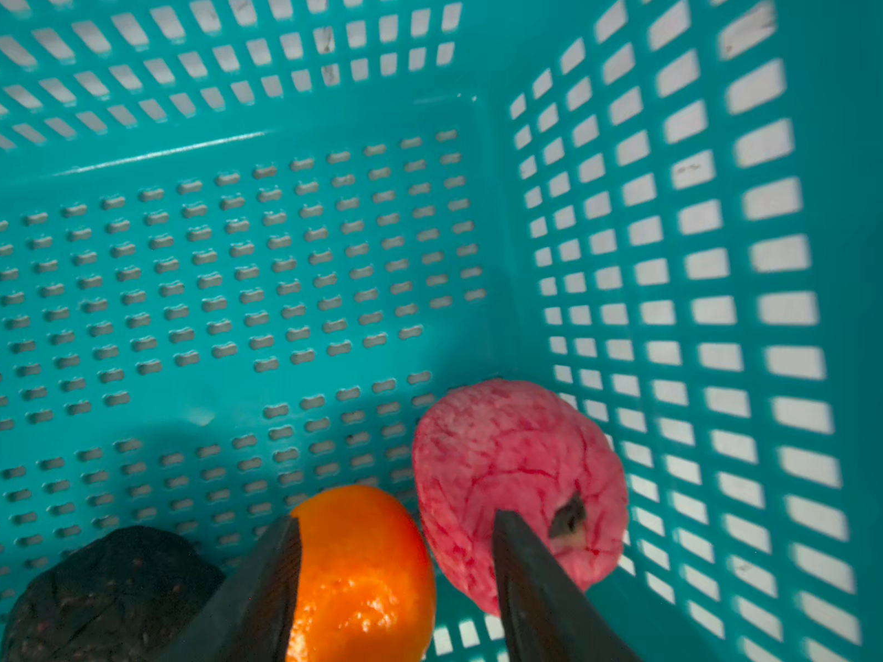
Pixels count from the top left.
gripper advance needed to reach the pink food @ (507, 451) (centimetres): 2
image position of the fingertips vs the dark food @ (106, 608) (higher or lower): higher
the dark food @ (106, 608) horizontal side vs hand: left
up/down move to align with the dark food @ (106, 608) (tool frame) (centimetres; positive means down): +5
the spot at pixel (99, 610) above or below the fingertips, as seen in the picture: below
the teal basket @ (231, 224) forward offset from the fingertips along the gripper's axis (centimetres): 9
